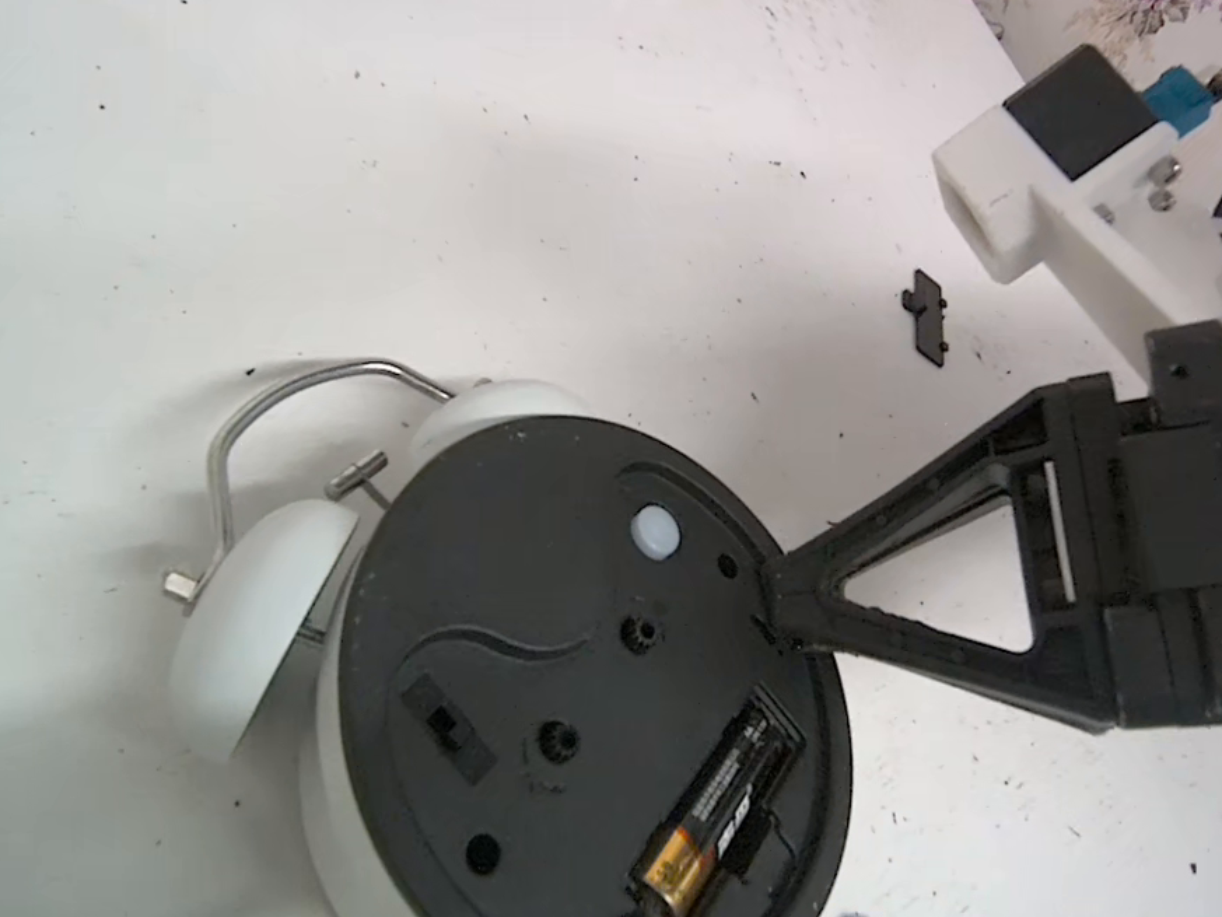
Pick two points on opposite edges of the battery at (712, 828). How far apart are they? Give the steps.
Real size ~ 4.8 cm
Edges: (662, 903), (787, 716)
Size in the image = sqrt((787 - 662)**2 + (903 - 716)**2) = 225 px
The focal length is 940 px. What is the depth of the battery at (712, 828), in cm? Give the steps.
Depth = focal length * real size / size in the image = 940 * 4.8 / 225 = 20.1 cm
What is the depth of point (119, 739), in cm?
18.3
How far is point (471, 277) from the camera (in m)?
0.295
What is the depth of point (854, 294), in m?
0.426
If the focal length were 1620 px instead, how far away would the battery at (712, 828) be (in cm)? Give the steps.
Depth = focal length * real size / size in the image = 1620 * 4.8 / 225 = 34.6 cm
